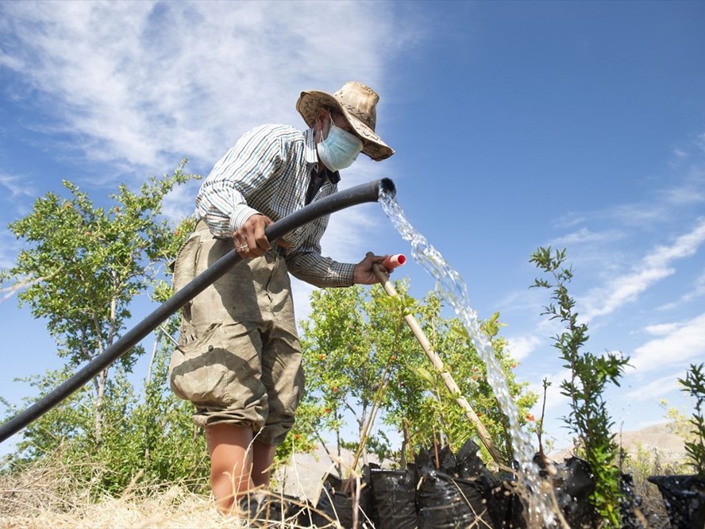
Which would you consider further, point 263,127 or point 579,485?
point 263,127

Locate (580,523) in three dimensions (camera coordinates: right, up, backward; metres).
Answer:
(0.75, -0.85, -1.94)

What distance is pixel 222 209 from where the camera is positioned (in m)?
2.76

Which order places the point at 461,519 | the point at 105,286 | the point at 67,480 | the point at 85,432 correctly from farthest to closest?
the point at 105,286
the point at 85,432
the point at 67,480
the point at 461,519

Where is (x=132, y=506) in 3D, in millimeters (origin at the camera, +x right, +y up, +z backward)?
(-1000, -1098, -2751)

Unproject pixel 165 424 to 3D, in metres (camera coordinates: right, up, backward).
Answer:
(-1.75, -1.50, -5.67)

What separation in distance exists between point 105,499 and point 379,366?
489cm

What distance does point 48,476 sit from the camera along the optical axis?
3.86 metres

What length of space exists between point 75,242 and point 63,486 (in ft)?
12.0

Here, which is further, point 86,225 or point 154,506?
point 86,225

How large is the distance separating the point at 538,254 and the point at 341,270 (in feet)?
4.38

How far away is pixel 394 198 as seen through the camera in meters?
2.43

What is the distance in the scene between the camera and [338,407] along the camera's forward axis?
7481mm

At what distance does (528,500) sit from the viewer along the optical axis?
1.77 meters

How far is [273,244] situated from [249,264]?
0.20 meters

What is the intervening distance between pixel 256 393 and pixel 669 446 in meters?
14.1

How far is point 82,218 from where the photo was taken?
744 centimetres

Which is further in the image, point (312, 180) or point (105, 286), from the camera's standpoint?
point (105, 286)

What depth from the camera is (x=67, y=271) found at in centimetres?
702

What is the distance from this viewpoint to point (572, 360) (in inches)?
82.7

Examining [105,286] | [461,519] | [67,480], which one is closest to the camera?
[461,519]

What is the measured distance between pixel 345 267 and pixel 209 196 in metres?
0.92

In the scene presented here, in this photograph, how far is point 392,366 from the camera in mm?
7258
